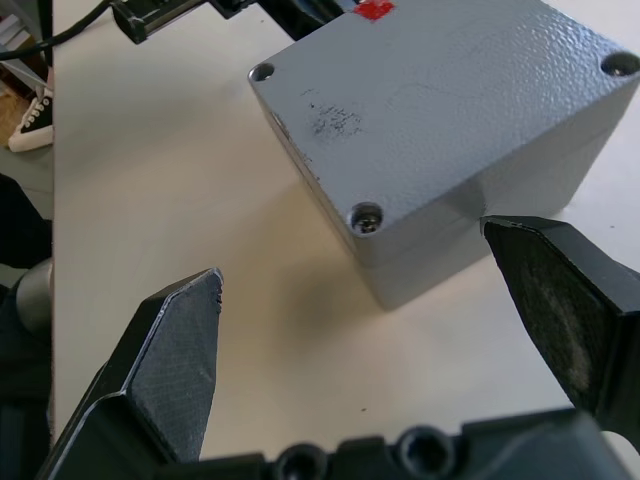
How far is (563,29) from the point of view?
9.9 cm

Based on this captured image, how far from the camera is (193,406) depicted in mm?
77

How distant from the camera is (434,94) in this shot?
10.0cm

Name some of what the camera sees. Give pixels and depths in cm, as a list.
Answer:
- lid (440, 100): 9.8 cm

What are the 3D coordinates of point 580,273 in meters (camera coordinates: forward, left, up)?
(0.066, -0.044, -0.006)

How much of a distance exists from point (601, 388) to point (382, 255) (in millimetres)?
51

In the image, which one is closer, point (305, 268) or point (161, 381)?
point (161, 381)

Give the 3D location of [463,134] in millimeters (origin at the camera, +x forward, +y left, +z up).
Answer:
(92, -34, 24)

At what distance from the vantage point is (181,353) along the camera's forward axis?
77 millimetres

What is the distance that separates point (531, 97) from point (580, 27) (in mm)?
26

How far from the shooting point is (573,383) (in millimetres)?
71

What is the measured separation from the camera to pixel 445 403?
0.125 m

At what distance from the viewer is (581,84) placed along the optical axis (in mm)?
90

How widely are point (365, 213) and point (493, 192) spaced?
0.112ft

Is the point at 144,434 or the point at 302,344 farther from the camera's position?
the point at 302,344

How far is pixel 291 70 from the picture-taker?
0.385ft

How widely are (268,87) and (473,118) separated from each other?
0.195 feet

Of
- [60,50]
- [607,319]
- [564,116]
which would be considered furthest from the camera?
[60,50]
